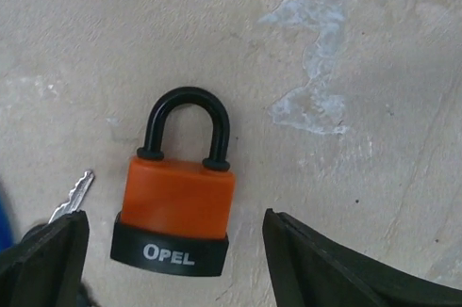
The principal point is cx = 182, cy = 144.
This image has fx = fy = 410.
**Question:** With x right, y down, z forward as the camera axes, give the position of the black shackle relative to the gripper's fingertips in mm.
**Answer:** 4, -45, 7

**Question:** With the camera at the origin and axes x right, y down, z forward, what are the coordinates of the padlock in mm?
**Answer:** -5, 37, 156

